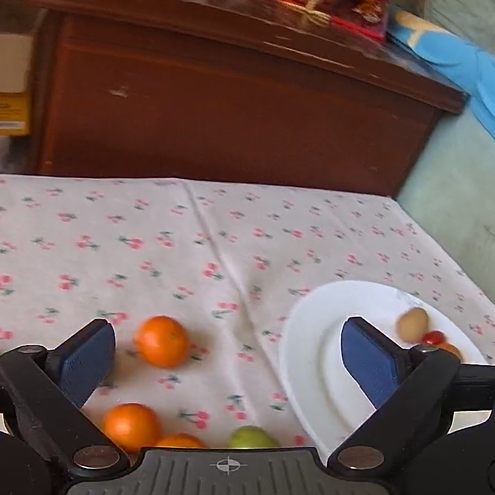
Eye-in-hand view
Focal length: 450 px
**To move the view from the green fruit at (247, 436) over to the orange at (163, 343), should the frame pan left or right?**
left

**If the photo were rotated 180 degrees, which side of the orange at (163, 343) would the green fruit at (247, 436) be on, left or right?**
left

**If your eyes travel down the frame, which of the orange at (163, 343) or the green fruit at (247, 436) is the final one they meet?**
the green fruit

